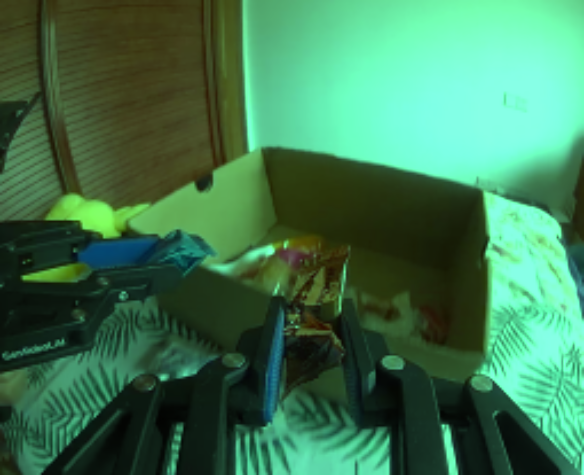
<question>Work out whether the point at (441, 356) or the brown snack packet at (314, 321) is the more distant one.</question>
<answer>point at (441, 356)</answer>
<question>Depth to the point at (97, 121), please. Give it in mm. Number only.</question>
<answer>711</answer>
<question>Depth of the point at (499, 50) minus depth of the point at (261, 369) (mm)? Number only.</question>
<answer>1080</answer>
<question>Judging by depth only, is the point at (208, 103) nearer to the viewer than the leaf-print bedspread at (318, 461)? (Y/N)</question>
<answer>N</answer>
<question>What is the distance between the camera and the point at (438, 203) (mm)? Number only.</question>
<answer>314</answer>
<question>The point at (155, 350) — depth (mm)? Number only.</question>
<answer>273</answer>
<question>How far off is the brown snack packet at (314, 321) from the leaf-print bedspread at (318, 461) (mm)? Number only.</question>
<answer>160</answer>
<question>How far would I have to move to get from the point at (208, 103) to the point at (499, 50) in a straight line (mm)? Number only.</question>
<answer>1671</answer>
